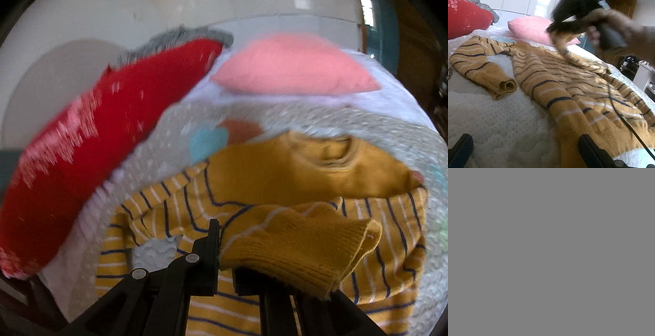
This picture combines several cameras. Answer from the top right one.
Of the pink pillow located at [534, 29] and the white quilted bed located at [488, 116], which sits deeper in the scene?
pink pillow

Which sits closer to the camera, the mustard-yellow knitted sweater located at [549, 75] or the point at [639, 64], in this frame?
mustard-yellow knitted sweater located at [549, 75]

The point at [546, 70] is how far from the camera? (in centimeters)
22.9

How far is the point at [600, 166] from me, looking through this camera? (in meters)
0.071

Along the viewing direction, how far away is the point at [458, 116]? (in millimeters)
111

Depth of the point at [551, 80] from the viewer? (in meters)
0.193

